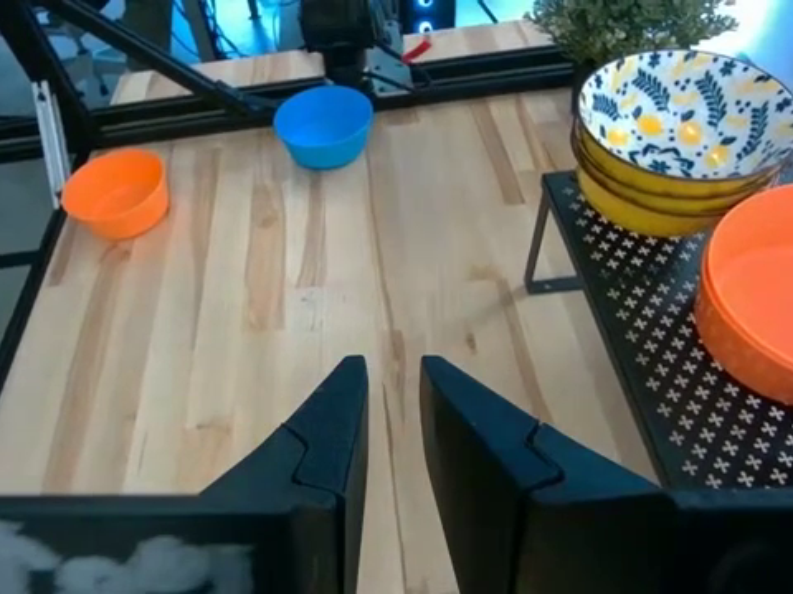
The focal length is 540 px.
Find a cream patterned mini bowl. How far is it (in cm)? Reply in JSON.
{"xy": [693, 121], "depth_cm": 35.4}
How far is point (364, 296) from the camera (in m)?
0.529
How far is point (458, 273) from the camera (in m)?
0.534
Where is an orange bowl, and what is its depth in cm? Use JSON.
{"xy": [116, 195], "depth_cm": 64.5}
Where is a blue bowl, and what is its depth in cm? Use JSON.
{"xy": [321, 122], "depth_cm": 67.2}
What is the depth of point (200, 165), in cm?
68.1
